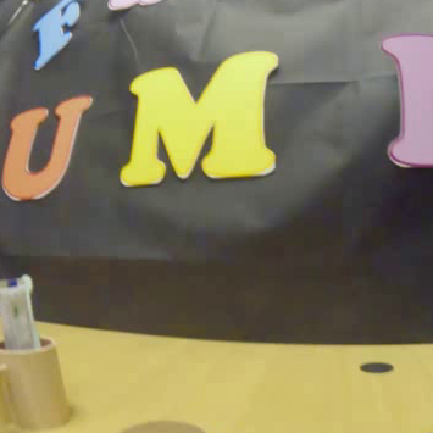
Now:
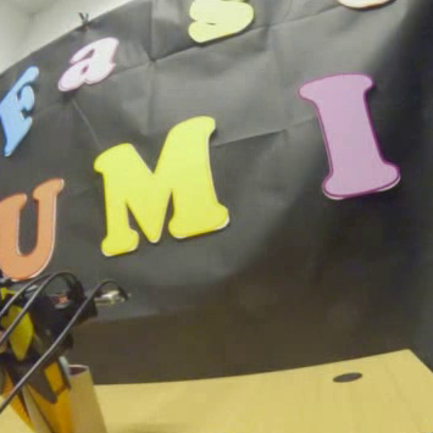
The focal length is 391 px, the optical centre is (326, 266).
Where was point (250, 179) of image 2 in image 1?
[307, 127]
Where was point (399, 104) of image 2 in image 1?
out of view
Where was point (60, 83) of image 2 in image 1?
[110, 2]
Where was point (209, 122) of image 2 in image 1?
[271, 59]
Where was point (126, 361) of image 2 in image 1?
[127, 306]
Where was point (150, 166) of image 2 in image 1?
[194, 95]
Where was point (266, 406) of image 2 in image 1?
[283, 387]
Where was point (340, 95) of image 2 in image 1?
[427, 57]
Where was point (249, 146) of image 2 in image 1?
[312, 92]
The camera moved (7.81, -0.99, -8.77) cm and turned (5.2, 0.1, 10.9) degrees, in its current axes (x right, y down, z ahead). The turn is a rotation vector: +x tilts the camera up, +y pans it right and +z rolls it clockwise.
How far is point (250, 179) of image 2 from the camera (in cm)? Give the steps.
In image 1: (307, 127)
Lens distortion: too large to triangulate
Depth ≈ 83.6 cm
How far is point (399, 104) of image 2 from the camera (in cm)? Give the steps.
In image 1: out of view, so can't triangulate
Depth ≈ 76.4 cm
